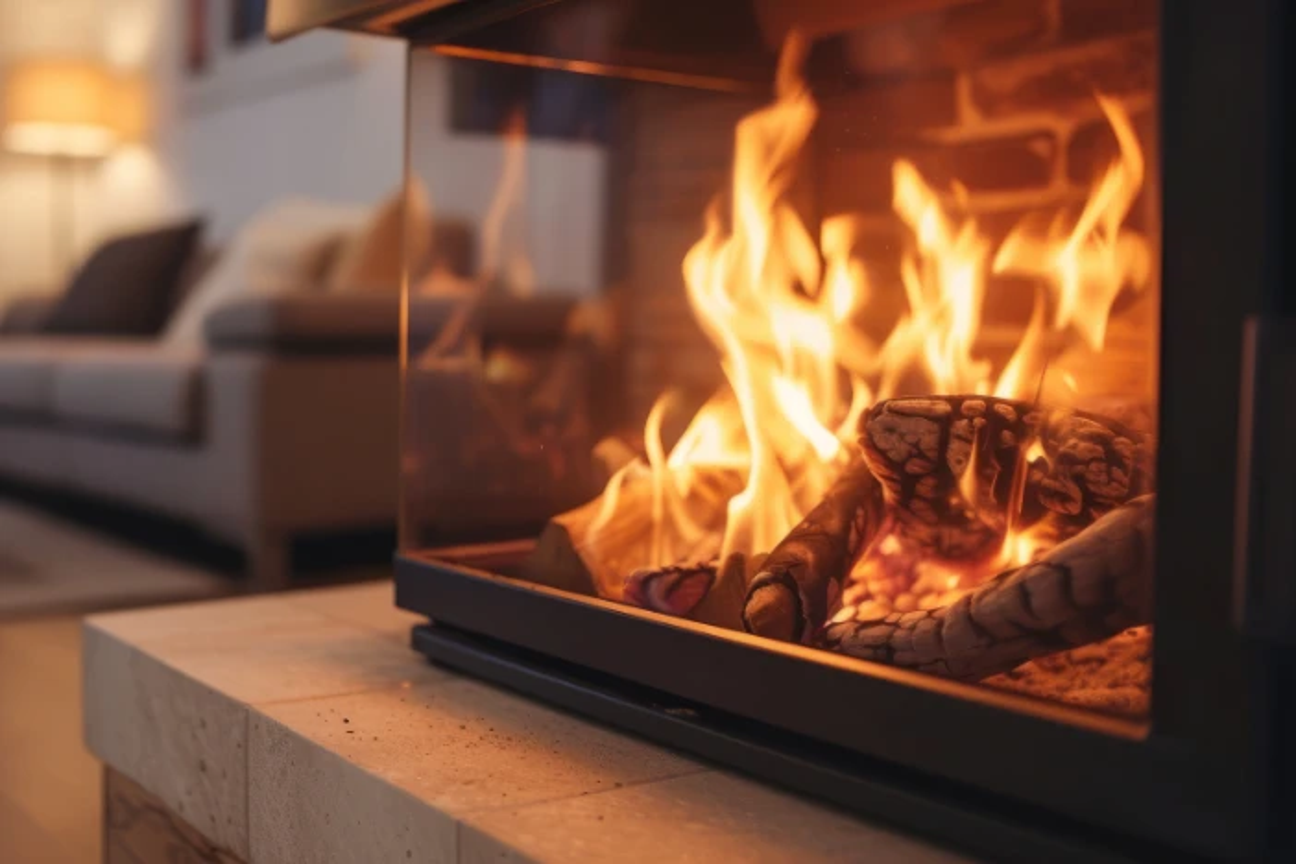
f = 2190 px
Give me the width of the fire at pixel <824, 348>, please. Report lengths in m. 0.40
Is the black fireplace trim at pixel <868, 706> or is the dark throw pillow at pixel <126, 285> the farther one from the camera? dark throw pillow
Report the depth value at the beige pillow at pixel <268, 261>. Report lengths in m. 3.48
